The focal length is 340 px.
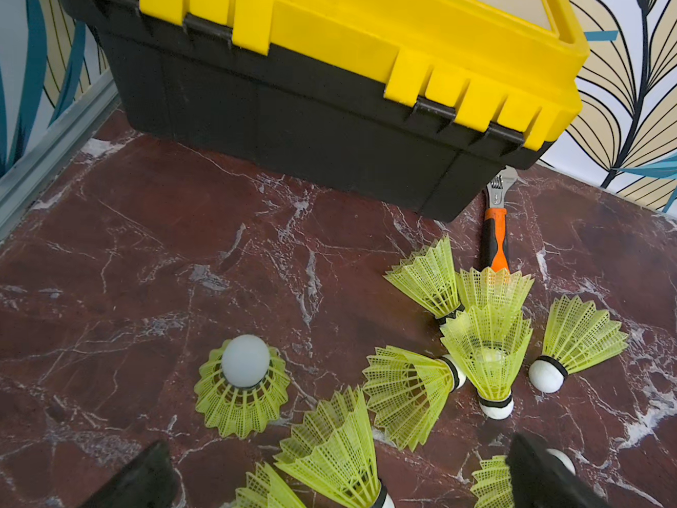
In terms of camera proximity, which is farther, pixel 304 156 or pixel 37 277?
pixel 304 156

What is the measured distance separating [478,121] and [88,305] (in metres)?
0.297

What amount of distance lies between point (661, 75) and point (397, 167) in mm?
352

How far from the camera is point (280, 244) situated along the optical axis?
30.7 centimetres

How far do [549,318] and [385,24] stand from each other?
29.9 centimetres

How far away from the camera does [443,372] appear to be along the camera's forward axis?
25.3 cm

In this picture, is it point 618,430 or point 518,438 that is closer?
point 518,438

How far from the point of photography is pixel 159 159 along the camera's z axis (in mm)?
316

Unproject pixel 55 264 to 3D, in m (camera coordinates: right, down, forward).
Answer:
(-0.205, 0.007, 0.251)

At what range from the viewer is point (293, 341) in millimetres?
269

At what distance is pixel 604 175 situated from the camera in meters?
0.507

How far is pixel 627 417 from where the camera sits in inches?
12.36

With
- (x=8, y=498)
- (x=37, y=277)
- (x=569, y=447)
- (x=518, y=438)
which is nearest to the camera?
(x=518, y=438)

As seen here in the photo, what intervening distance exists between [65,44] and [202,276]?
0.916 ft

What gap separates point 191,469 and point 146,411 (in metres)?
0.046

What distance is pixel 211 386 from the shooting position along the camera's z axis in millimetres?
214

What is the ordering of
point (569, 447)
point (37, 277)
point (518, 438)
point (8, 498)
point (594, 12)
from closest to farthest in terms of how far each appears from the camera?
point (518, 438), point (8, 498), point (37, 277), point (569, 447), point (594, 12)

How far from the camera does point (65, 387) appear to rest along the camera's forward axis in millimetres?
218

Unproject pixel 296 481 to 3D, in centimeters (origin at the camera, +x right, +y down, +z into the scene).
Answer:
(-2.7, 14.0, 22.5)

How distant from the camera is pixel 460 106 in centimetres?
23.2

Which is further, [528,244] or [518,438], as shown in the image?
[528,244]

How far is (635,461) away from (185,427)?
0.370 meters

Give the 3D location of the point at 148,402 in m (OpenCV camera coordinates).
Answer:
(-0.124, 0.091, 0.225)
